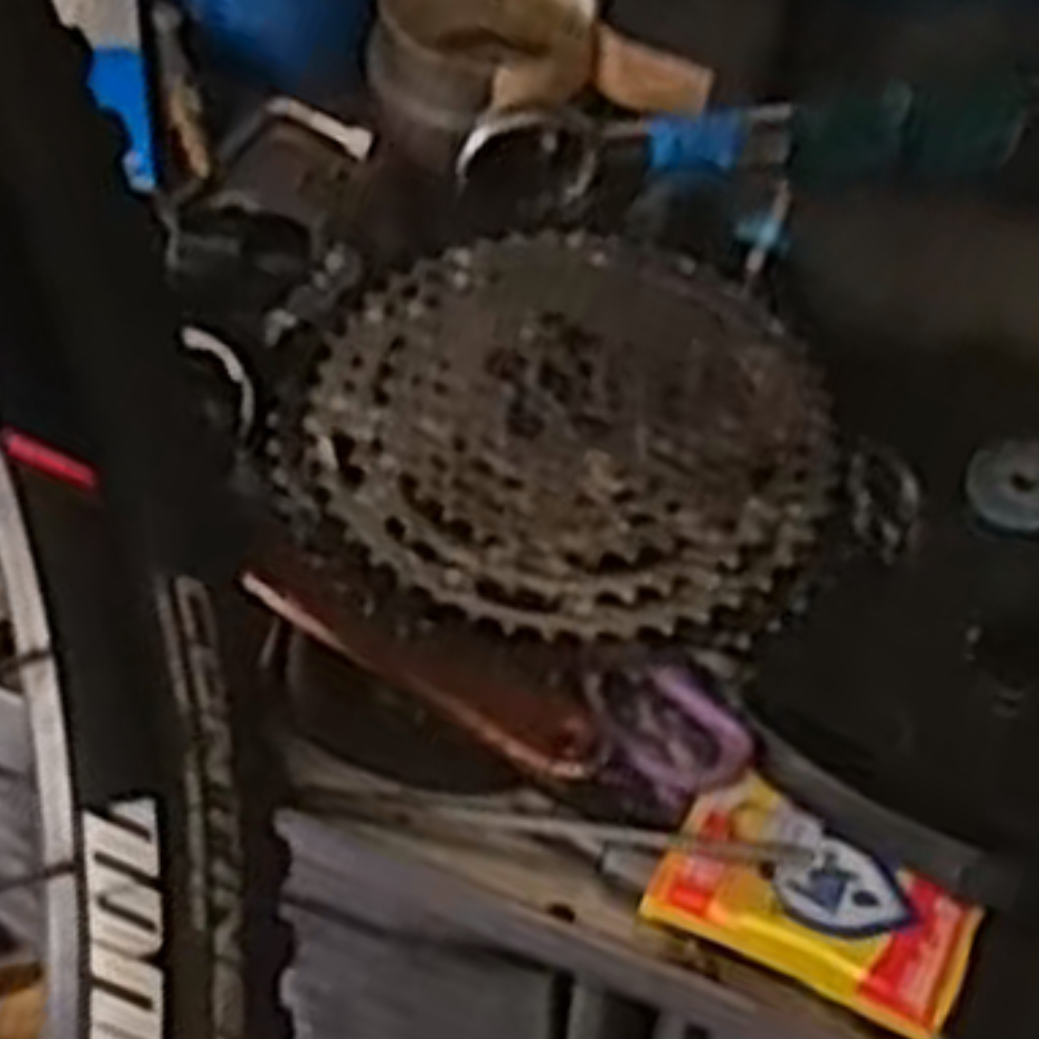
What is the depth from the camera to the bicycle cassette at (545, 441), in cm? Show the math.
Opposite edges: (249, 456), (844, 456)
Real span across the view ≈ 19.7 cm
Span in pixels = 844 - 249 = 595 px
Focal length ≈ 2130 px
Distance = focal length · real span / span in pixels = 2130 · 19.7 / 595 = 70.5 cm
